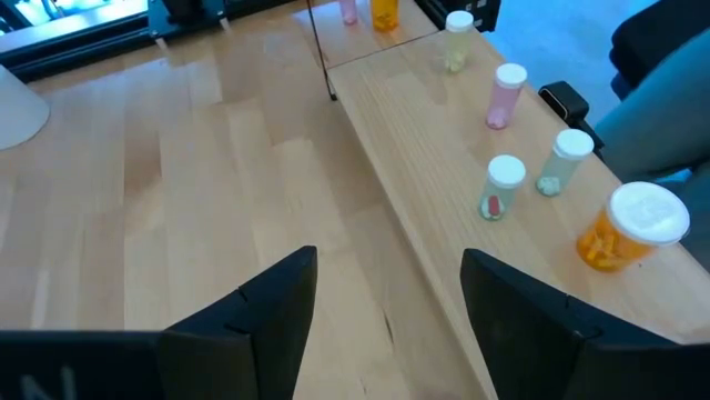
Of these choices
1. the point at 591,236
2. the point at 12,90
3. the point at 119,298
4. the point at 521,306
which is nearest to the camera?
the point at 521,306

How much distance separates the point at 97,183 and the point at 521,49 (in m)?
1.812

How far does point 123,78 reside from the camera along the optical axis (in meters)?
0.557

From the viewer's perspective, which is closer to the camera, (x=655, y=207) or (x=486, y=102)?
(x=655, y=207)

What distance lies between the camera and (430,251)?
0.306 metres

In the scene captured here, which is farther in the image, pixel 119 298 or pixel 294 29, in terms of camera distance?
pixel 294 29

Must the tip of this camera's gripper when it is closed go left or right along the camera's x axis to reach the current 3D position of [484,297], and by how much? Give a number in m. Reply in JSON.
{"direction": "right", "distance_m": 0.021}

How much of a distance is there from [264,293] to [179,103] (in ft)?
1.705

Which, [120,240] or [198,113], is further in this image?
[198,113]

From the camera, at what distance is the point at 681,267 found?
0.276 meters

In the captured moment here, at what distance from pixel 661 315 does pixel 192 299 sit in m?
0.399

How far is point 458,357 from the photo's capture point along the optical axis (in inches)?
11.88

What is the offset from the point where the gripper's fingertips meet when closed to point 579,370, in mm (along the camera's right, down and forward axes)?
(25, 8, -53)

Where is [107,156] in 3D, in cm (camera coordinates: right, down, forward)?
(-33.3, -6.3, 47.1)

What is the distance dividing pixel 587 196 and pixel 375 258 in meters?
0.200

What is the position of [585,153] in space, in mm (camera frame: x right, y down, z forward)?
(169, -37, 266)

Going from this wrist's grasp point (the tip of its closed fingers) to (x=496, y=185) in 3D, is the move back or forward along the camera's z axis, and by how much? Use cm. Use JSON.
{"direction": "forward", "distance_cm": 15.9}

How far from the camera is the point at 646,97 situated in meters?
0.640

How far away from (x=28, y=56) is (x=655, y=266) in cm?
89.5

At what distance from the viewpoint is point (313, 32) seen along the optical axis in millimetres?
564

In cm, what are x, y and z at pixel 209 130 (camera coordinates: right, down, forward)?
(-19.7, -9.7, 47.4)

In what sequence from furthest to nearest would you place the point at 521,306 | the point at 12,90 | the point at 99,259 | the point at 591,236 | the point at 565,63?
the point at 565,63 > the point at 12,90 > the point at 99,259 > the point at 591,236 > the point at 521,306

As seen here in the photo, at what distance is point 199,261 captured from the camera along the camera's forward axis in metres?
0.375

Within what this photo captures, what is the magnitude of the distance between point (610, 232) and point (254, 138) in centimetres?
38.7

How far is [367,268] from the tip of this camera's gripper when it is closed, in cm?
24.6

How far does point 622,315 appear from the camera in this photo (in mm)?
264

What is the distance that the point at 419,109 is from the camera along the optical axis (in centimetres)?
39.1
